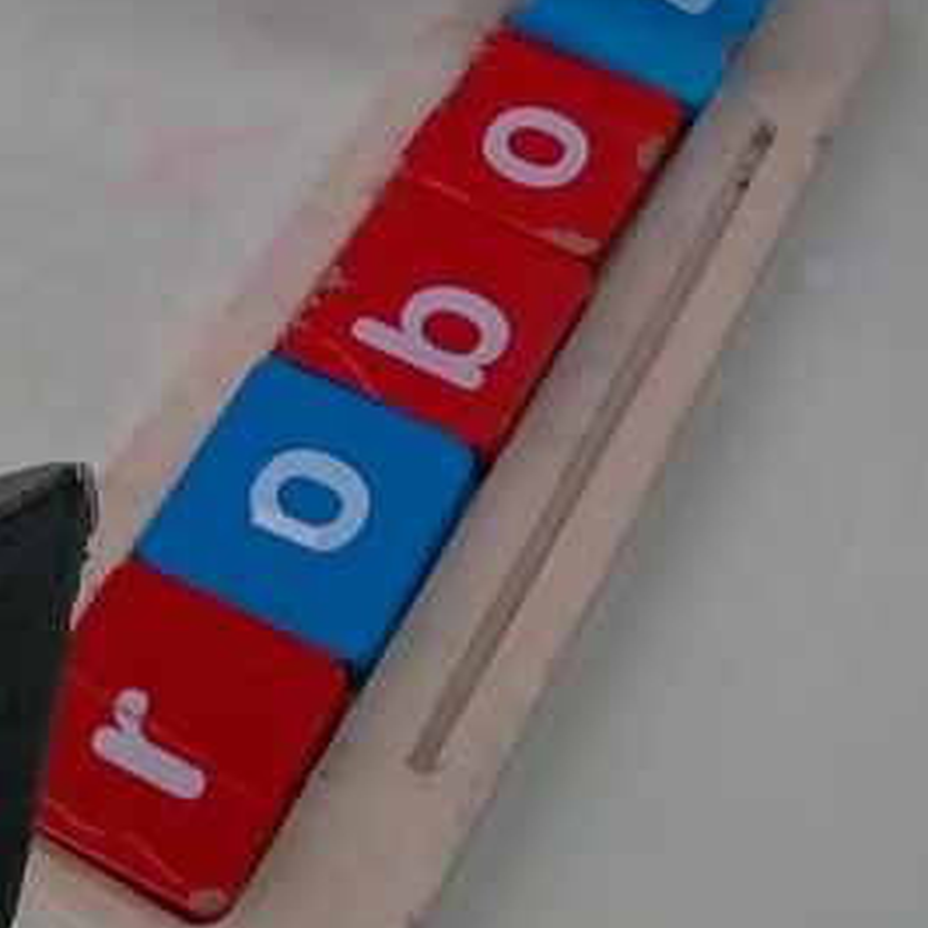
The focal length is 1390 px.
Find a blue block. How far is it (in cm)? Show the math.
Position in the image: (313, 509)
Endpoints: (200, 449), (427, 566)
Apparent size = √((427 − 200)² + (566 − 449)²) = 255 px
Actual size ≈ 3.1 cm
Depth = focal length × actual size ÷ apparent size = 1390 × 3.1 ÷ 255 = 16.9 cm
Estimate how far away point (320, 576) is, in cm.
16.2
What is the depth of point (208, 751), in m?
0.152
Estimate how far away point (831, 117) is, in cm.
20.8
